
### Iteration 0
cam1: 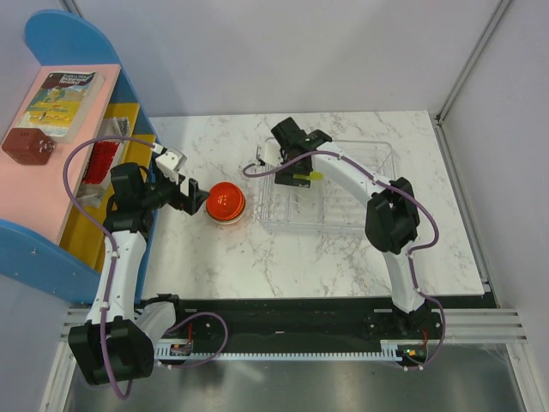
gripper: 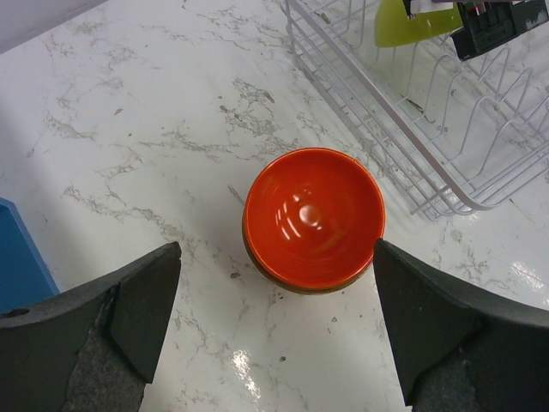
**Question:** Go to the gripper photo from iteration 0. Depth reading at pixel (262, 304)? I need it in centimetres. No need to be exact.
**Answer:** 34

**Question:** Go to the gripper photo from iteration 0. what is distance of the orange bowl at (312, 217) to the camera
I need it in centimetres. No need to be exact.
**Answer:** 29


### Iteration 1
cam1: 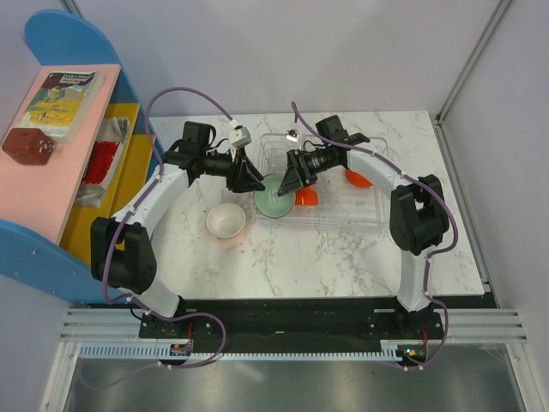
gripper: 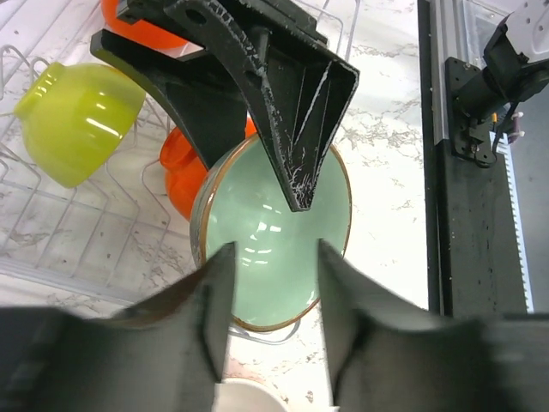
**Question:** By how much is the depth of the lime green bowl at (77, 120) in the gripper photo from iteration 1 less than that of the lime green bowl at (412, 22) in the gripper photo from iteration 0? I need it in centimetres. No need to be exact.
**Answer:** 8

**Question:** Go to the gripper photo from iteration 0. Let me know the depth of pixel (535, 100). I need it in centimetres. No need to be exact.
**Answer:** 42


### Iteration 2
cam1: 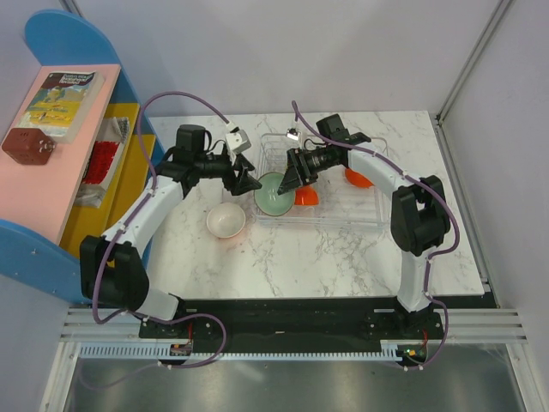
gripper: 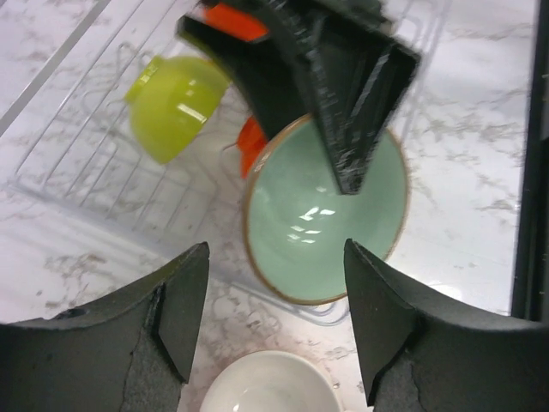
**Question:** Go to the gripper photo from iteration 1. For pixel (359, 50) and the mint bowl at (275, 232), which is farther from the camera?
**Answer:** pixel (359, 50)

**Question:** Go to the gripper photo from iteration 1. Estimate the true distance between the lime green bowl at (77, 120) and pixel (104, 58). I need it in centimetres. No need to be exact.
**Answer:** 9

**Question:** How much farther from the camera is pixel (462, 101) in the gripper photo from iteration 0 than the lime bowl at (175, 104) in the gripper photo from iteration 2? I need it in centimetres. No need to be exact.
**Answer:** 13

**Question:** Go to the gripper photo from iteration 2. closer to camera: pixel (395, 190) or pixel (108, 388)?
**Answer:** pixel (108, 388)

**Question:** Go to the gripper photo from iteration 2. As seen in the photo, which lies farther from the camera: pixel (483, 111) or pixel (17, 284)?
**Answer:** pixel (483, 111)

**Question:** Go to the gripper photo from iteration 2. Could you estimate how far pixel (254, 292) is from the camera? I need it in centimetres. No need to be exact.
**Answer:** 35

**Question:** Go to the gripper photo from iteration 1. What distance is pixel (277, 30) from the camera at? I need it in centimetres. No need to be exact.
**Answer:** 14

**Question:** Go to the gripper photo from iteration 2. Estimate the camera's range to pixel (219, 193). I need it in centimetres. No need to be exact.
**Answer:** 38

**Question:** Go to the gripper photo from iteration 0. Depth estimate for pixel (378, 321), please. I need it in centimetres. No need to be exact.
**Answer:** 34

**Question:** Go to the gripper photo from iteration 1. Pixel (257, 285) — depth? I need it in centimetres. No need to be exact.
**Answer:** 21

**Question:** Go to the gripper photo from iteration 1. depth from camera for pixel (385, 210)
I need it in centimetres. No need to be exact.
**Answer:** 43

